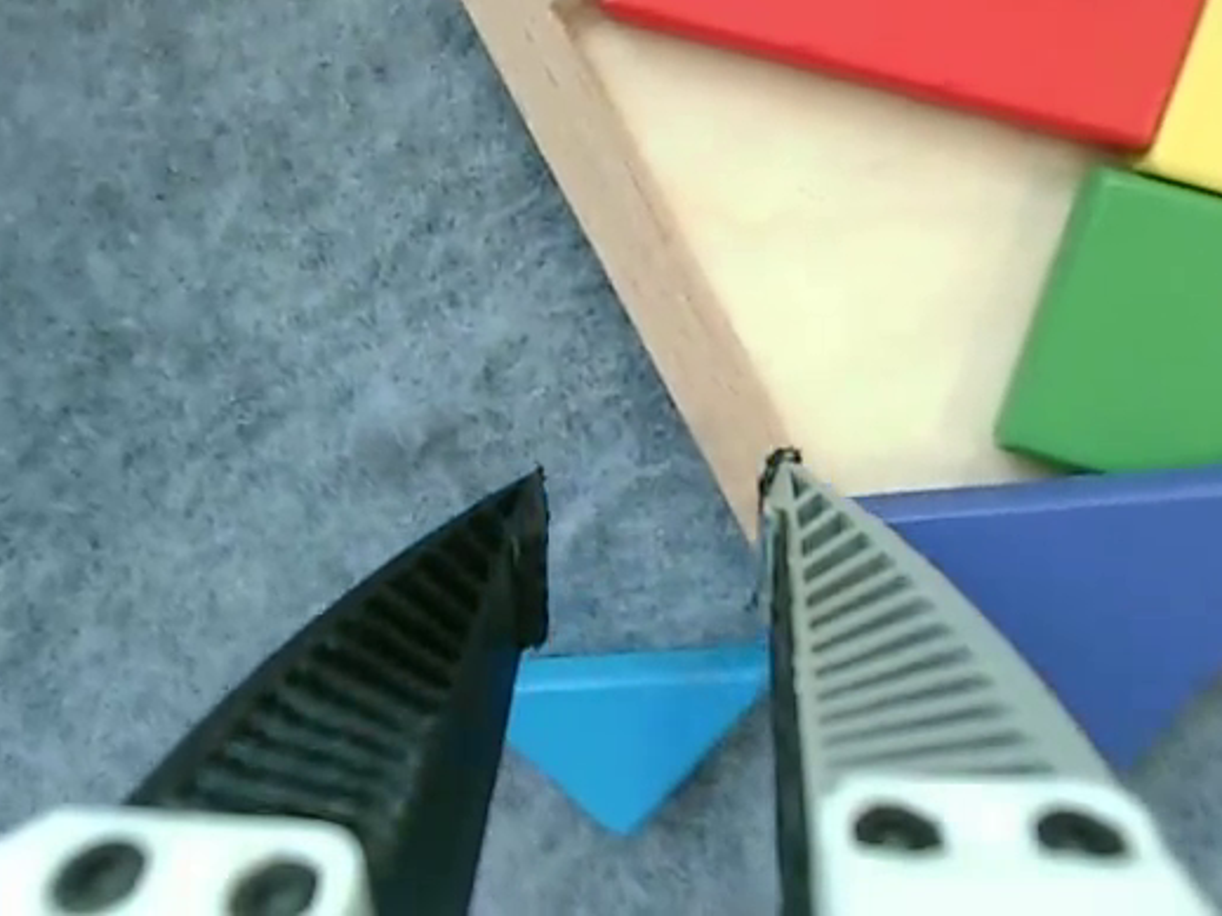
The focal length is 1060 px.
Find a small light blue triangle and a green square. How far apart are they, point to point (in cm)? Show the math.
Small light blue triangle: at (629, 726), depth ~ 14.6 cm
Green square: at (1194, 316), depth ~ 12.4 cm
Gap across the image ~ 8.5 cm
Depth gap = 14.6 - 12.4 = 2.2 cm
Straight-line distance = sqrt(gap across the image**2 + depth gap**2) = sqrt(8.5**2 + 2.2**2) = 8.8 cm
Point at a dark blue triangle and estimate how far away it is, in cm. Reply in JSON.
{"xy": [1100, 566], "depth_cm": 12.2}
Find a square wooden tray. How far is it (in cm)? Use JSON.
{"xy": [601, 177], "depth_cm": 13.8}
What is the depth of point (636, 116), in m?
0.142
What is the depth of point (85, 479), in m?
0.169
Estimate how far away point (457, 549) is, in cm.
11.3
